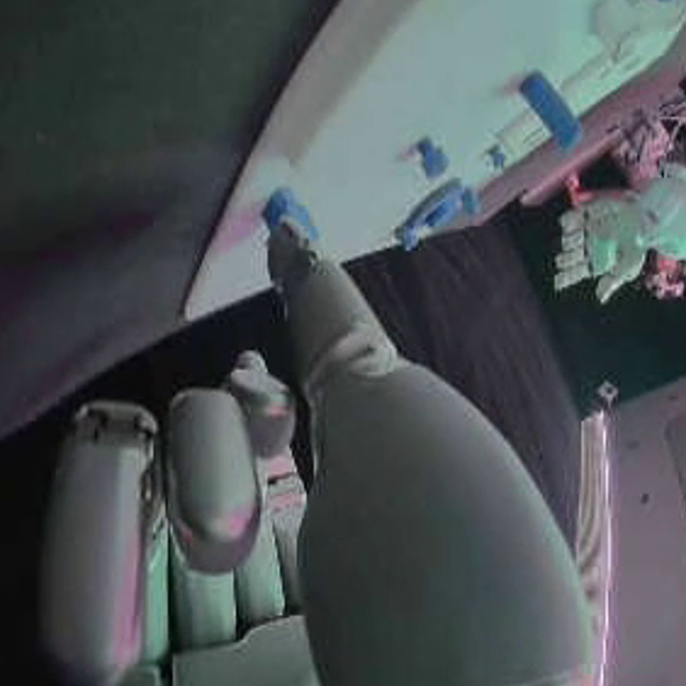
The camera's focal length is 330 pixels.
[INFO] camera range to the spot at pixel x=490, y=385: 1224 mm
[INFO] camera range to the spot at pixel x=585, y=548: 1464 mm
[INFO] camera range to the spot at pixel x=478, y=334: 1292 mm
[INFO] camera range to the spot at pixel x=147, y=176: 89 mm
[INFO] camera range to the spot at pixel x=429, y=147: 151 mm
